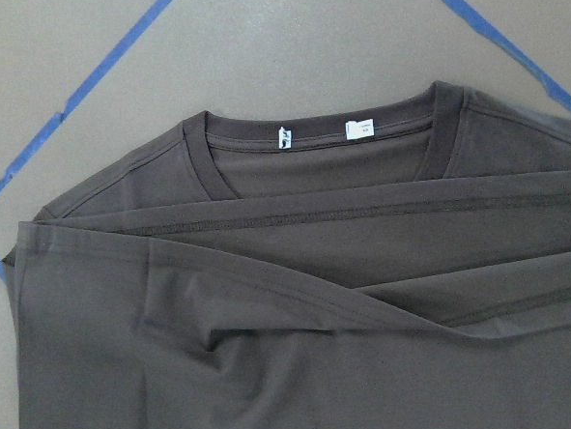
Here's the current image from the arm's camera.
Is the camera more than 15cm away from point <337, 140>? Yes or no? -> Yes.
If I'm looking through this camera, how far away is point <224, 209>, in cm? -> Around 33.8cm.
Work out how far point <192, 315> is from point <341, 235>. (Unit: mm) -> Around 128mm.
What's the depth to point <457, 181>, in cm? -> Around 30.5cm.
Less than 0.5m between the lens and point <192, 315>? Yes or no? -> Yes.
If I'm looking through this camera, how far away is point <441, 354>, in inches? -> Around 11.9in.
